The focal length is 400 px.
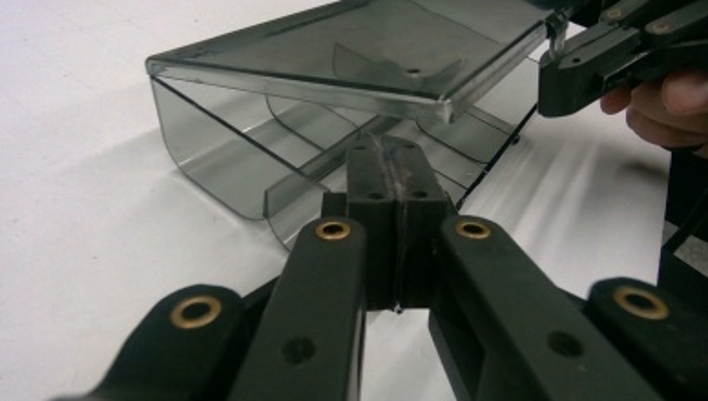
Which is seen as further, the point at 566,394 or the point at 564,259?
the point at 564,259

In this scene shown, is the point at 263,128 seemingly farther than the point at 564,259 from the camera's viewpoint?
Yes

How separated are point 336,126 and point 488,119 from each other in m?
0.108

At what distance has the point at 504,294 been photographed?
0.060 m

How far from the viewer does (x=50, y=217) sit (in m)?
0.150

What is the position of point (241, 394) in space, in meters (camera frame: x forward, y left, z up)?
(0.046, 0.013, -0.022)

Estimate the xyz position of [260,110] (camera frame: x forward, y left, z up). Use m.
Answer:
(0.213, 0.050, 0.049)

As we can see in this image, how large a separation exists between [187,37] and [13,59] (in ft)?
0.309

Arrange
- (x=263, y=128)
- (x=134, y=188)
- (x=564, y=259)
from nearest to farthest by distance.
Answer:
(x=134, y=188) → (x=564, y=259) → (x=263, y=128)

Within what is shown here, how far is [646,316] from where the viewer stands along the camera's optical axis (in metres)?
0.057

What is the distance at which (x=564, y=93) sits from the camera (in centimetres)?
15.2

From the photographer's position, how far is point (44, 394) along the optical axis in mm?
112

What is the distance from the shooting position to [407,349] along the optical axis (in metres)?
0.143

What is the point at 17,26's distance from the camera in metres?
0.234

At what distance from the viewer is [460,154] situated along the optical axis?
231 millimetres

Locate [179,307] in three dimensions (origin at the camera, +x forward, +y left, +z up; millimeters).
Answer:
(61, 27, -16)

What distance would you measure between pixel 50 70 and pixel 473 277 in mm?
248

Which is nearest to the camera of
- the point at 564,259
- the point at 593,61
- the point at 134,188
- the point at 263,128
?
the point at 593,61

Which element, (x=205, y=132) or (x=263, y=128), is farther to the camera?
(x=263, y=128)

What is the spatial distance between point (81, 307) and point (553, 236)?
0.672 feet

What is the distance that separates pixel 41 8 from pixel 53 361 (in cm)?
24.5

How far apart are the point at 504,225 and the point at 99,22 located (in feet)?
0.915

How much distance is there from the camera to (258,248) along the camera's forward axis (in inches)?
6.26
